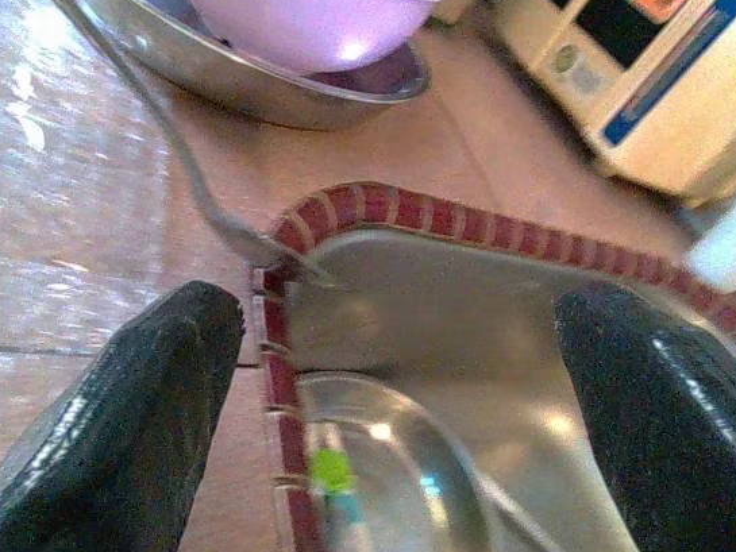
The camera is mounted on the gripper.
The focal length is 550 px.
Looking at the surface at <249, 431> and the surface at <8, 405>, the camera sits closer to the surface at <8, 405>.
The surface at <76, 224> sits 153 mm from the camera.
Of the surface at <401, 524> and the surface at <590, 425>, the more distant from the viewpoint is the surface at <401, 524>.
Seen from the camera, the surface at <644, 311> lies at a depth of 82 mm.
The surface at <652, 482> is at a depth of 73 mm.
